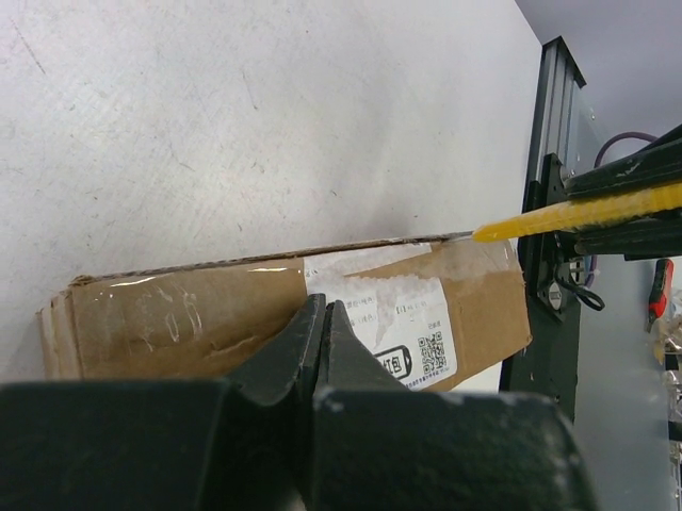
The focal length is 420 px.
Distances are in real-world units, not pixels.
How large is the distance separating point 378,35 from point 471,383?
28.0cm

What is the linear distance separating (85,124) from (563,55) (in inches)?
24.97

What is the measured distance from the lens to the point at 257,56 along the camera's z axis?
24.0 centimetres

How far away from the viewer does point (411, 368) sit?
0.175m

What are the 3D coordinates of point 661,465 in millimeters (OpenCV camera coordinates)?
(482, 307, 620)

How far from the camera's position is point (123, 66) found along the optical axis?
0.621 ft

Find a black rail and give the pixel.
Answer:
(541, 236)

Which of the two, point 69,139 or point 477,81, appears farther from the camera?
point 477,81

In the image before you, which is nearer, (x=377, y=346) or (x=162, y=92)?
(x=377, y=346)

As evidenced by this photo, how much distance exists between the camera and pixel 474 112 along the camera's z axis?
0.399m

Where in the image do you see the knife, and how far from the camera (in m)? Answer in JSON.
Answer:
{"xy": [575, 216], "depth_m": 0.152}

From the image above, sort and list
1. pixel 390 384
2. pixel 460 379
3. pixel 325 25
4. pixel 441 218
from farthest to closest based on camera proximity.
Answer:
pixel 441 218
pixel 325 25
pixel 460 379
pixel 390 384

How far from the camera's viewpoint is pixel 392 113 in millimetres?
314

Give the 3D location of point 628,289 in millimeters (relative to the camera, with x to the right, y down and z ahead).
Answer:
(448, 45, 641)

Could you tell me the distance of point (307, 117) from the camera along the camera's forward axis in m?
0.258

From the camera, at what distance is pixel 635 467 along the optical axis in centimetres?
54.7

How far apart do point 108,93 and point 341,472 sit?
0.205m

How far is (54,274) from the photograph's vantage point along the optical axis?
16.1cm

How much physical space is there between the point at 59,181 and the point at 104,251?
3.3 centimetres

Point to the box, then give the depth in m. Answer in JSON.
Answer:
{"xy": [181, 319], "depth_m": 0.122}
